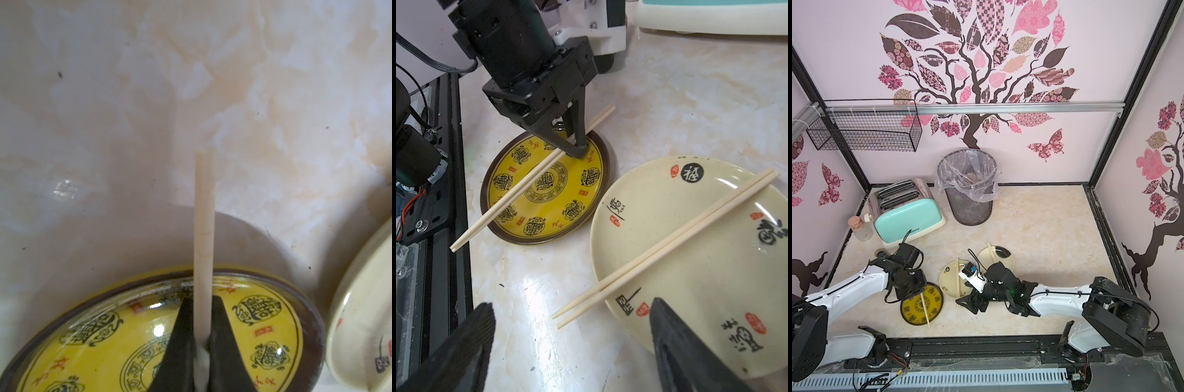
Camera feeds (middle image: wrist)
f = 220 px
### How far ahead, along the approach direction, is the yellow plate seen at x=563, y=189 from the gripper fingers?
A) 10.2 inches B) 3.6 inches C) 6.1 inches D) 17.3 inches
C

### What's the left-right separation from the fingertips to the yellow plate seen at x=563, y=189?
left 0.4 inches

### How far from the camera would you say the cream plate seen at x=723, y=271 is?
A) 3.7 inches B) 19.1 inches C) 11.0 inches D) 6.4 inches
D

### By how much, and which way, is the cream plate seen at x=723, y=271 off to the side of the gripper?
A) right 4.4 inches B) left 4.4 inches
A

